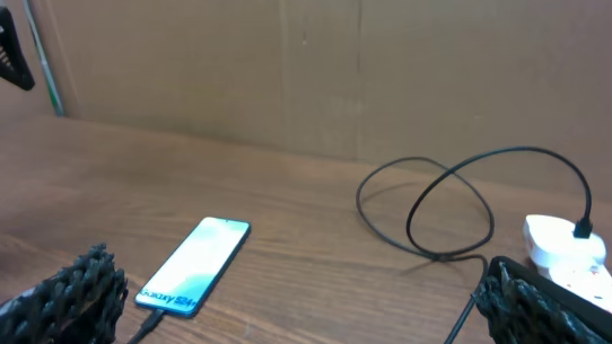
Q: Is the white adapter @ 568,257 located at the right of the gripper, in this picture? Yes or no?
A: Yes.
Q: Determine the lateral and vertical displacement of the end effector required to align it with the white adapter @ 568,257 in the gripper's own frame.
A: Right: 277 millimetres / down: 205 millimetres.
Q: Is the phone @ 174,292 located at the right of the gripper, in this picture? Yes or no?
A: No.
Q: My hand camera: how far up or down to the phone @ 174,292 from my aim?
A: Down: 251 millimetres.
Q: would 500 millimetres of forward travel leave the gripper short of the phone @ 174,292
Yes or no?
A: No.
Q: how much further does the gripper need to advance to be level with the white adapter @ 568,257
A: 230 millimetres.
